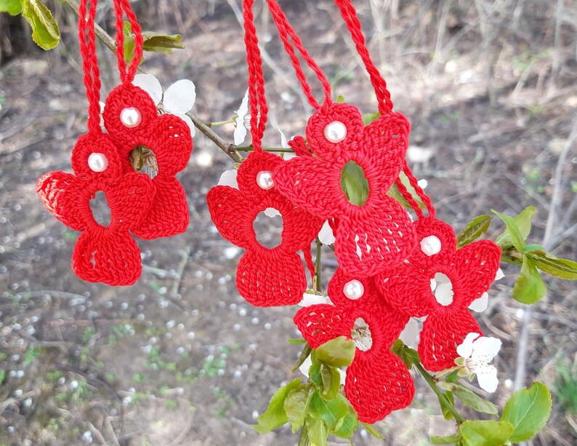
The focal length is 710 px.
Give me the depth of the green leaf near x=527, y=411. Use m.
0.172

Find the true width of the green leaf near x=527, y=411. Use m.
0.011

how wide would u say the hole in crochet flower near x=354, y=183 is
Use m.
0.007

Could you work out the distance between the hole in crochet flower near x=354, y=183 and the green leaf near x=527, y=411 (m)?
0.070

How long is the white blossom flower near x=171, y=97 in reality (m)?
0.021

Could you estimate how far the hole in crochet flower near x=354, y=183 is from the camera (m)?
0.167

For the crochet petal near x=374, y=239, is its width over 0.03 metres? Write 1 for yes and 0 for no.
0

